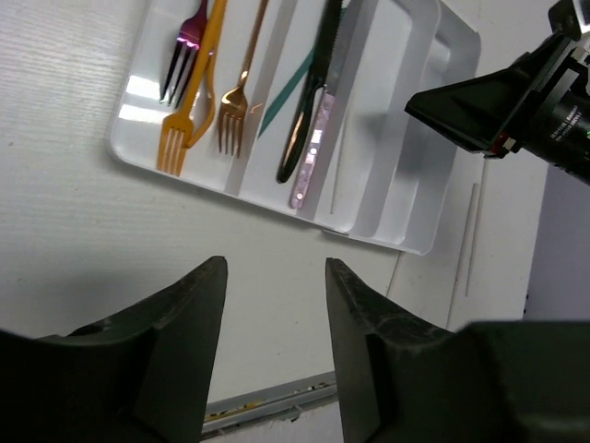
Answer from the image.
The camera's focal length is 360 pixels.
Taking pixel (x=218, y=296) as the reference, pixel (x=454, y=283) is farther away by 40.7 centimetres.
Relative to the camera, pixel (x=112, y=268) sits at a depth of 28.2 centimetres.
Looking through the camera, pixel (x=156, y=139) is about 28.2 centimetres away.
From the viewpoint of this photo, pixel (x=259, y=412) is 38.2 centimetres away.
Seen from the camera, pixel (x=536, y=76) lies at a depth of 28.7 centimetres.
The z-distance from the camera to pixel (x=499, y=271) is 61.0 centimetres.
The vector from pixel (x=112, y=268) to pixel (x=218, y=296) has a length of 18.5 centimetres.
